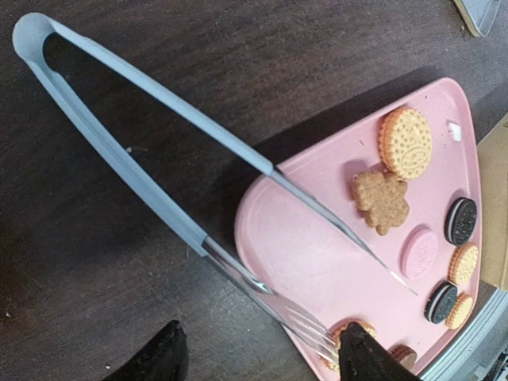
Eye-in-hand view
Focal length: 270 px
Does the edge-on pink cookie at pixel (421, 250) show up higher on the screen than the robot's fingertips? Yes.
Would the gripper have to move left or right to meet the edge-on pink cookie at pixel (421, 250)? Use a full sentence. Relative to the end effector, the edge-on pink cookie at pixel (421, 250) falls on the right.
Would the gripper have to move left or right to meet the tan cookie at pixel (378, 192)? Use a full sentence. Relative to the end effector, the tan cookie at pixel (378, 192) falls on the right.
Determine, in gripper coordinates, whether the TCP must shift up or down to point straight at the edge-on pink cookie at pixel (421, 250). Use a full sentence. To aim directly at the edge-on pink cookie at pixel (421, 250), the end effector must shift, in its own frame, down.
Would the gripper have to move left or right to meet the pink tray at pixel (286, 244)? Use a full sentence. Relative to the end effector, the pink tray at pixel (286, 244) falls on the right.
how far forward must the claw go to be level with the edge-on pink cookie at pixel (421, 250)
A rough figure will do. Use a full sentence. For the fingertips to be even with the edge-on pink cookie at pixel (421, 250), the arm must advance 89 mm.
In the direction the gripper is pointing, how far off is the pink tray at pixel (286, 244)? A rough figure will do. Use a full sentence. The fingertips would come level with the pink tray at pixel (286, 244) after a forward move of 60 mm.
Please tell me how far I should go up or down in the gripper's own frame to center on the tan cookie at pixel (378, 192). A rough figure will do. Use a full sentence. The gripper-frame vertical offset from the gripper line to the tan cookie at pixel (378, 192) comes out to 29 mm up.
